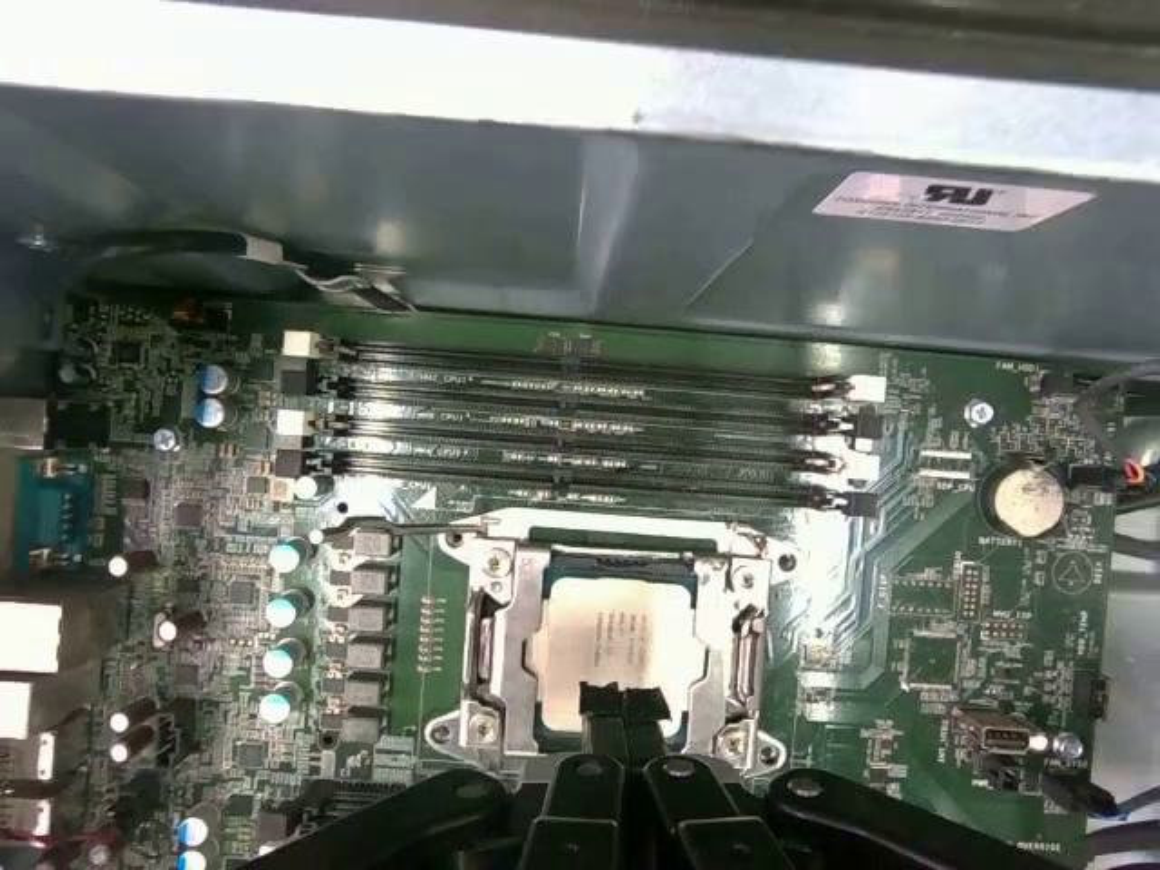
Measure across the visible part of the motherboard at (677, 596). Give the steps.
True size: about 30.5 cm
Edges: (16, 578), (1105, 609)
Size in the image = sqrt((1105 - 16)^2 + (609 - 578)^2) = 1089 px
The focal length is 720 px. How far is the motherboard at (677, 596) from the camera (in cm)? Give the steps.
Depth = focal length * true size / size in the image = 720 * 30.5 / 1089 = 20.2 cm
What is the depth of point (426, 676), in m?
0.205
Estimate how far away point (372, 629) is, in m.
0.198
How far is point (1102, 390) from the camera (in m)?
0.207
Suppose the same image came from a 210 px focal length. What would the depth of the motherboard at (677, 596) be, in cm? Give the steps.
Depth = focal length * true size / size in the image = 210 * 30.5 / 1089 = 5.9 cm
